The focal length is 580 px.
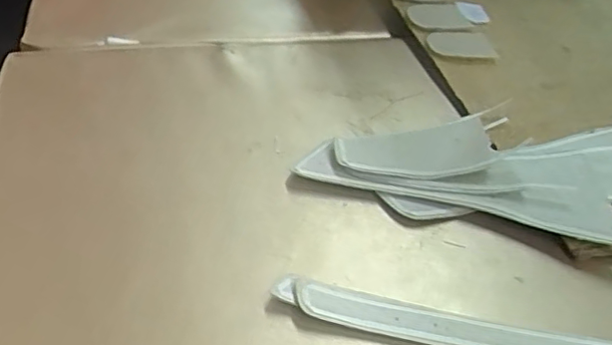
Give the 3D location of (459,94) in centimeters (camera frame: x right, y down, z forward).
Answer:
(10.0, -5.1, 38.0)

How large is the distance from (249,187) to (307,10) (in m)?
0.213

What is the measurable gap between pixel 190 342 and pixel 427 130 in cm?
18.5

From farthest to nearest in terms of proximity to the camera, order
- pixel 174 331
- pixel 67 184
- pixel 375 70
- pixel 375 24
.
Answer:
pixel 375 24 > pixel 375 70 > pixel 67 184 > pixel 174 331

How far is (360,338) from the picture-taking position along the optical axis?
25.4 centimetres

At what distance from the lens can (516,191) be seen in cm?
30.6

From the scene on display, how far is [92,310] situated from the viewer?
0.252 metres

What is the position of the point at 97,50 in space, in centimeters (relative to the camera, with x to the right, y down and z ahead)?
(-14.2, -8.3, 39.7)

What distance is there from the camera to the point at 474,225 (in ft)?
1.002

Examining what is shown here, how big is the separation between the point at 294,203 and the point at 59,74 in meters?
0.184

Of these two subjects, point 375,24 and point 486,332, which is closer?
point 486,332

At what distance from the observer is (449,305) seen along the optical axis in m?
0.267

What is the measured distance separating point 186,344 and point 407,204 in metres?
0.133

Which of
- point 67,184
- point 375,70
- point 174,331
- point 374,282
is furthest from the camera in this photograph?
point 375,70

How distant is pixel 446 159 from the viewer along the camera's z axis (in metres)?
0.320

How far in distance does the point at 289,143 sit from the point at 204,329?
0.419 feet

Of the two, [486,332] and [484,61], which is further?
[484,61]

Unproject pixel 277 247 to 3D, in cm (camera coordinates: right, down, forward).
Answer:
(-1.4, 3.7, 28.6)

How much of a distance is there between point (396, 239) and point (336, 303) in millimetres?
54

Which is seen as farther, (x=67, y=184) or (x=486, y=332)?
(x=67, y=184)

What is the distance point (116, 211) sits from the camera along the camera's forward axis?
0.982ft

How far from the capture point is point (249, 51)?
0.412 m

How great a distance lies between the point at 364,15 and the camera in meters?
0.458
